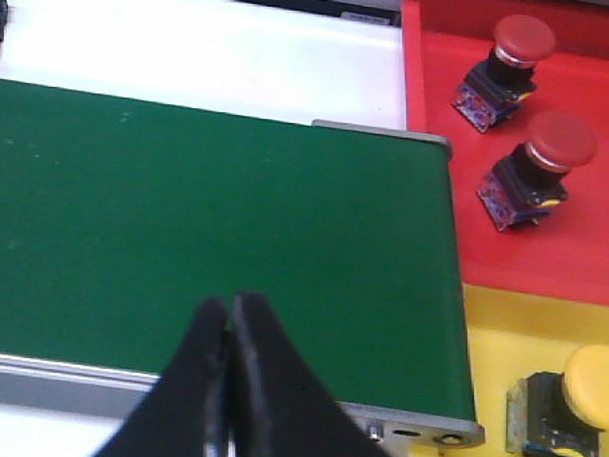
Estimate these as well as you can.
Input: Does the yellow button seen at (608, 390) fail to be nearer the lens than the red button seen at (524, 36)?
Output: No.
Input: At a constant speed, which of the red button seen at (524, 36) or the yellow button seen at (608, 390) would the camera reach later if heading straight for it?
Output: The red button.
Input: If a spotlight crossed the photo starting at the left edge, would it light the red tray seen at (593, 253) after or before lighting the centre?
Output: After.
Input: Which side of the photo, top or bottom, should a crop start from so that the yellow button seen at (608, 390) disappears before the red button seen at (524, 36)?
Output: Bottom.
